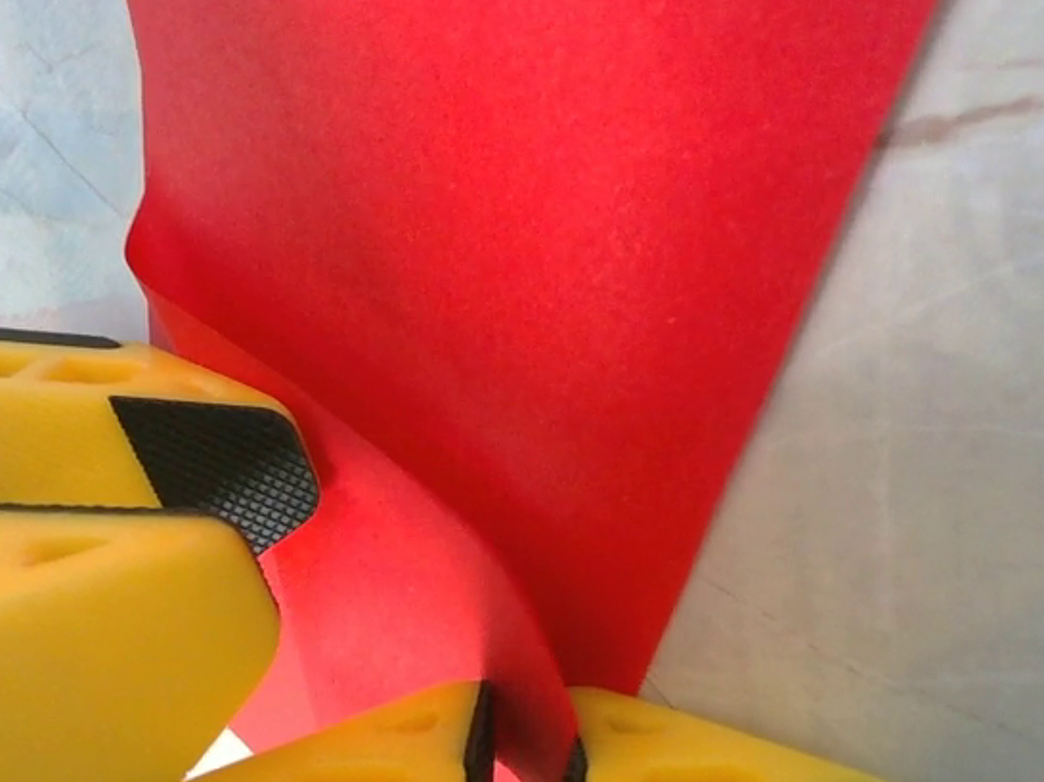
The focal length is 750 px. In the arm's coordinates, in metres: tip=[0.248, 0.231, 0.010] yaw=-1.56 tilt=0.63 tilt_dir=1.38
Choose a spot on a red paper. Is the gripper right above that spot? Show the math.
Red paper: pixel (509, 222)
Going straight down, the gripper lands at: (526, 718)
Offset right in the image: about 0.000 m
Offset up in the image: about 0.059 m
Image right, in the arm's axes = (cos(yaw), sin(yaw)) = (cos(-1.56), sin(-1.56)) = (0.011, -1.000)
Image up, in the arm's axes = (-sin(yaw), cos(yaw)) = (1.000, 0.011)
Move = offset right * image right + offset up * image up = 0.000 * (0.011, -1.000) + 0.059 * (1.000, 0.011) = (0.059, 0.001) m
Target = tip + move = (0.248, 0.231) + (0.059, 0.001) = (0.307, 0.232) m
Distance to move = sqrt(0.059^2 + 0.001^2) = 0.059 m
Lined up (within 0.02 m)? 0.059 >= 0.02, so no
